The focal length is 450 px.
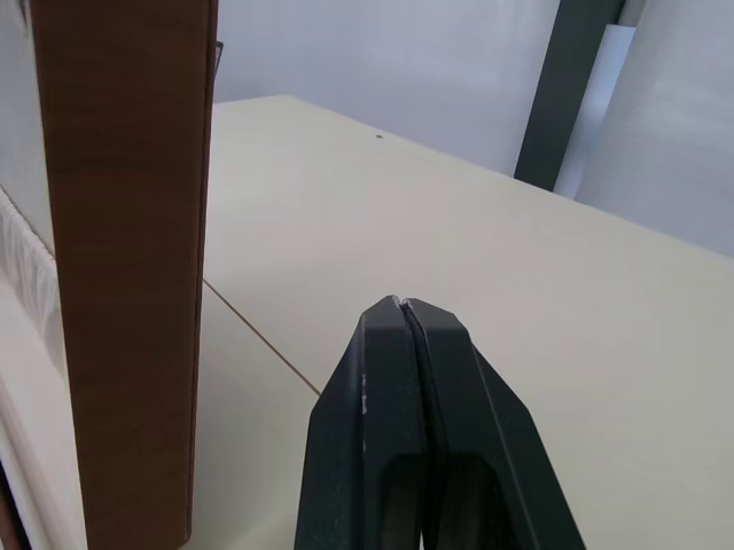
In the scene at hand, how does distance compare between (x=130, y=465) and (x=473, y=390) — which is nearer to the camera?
(x=473, y=390)

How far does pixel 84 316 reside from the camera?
0.09 m

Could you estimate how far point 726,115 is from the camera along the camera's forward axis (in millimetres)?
549

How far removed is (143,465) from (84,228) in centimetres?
7.2

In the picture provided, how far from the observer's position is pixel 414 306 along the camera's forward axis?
0.09 meters

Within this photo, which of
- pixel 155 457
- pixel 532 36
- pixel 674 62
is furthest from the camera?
pixel 532 36

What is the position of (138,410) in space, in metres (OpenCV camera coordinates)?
(-0.056, 0.034, 0.110)

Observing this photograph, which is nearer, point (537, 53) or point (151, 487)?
point (151, 487)

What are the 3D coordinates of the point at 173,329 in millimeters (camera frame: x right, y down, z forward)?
(-45, 13, 104)

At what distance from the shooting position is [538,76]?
0.70 metres

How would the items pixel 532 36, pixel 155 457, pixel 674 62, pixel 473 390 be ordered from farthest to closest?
pixel 532 36 > pixel 674 62 > pixel 155 457 > pixel 473 390

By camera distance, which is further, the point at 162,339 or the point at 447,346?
the point at 162,339

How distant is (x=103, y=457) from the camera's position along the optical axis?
0.11 meters

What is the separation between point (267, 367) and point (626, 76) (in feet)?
2.11

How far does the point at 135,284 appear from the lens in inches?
3.62

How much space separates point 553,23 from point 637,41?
0.12m

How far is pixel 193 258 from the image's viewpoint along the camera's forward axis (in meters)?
0.10

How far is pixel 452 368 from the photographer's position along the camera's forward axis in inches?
2.67

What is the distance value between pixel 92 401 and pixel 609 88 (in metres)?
0.71

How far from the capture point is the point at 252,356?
0.855 feet

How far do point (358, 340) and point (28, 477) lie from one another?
7.79 inches

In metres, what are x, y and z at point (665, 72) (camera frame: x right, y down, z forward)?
(0.400, -0.267, 0.581)

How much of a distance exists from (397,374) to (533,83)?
76.2 cm
